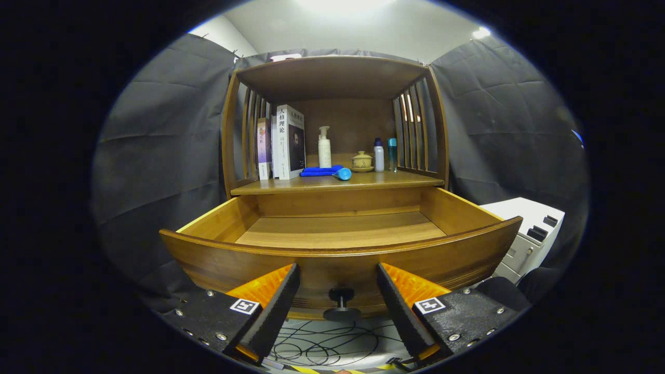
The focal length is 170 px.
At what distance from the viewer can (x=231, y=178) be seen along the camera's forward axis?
0.361m

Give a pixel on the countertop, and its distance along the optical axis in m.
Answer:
[395,180], 0.403 m

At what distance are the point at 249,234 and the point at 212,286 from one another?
0.720ft

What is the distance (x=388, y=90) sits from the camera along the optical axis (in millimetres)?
503

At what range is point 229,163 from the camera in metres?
0.351

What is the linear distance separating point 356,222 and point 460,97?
1.328m

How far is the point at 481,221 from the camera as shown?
21.1cm

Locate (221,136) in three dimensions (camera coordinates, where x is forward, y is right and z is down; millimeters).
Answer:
(852, -749, -422)

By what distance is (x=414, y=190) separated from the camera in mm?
454

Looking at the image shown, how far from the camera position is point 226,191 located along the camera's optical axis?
1.169 feet

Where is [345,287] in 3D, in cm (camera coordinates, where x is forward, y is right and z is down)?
(15.0, 0.9, 11.0)

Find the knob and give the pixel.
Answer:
(341,304)

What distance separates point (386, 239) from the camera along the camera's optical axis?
0.341 metres

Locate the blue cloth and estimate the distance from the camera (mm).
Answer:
(318, 171), 552 mm

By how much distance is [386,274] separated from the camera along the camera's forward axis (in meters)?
0.120

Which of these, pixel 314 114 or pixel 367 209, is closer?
pixel 367 209

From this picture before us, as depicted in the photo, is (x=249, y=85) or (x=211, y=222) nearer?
(x=211, y=222)

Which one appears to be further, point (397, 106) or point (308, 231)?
point (397, 106)

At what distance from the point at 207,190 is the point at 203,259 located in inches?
33.65

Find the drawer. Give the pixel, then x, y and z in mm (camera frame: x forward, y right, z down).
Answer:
(337, 259), at (142, 1, 68)

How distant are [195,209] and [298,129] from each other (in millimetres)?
753
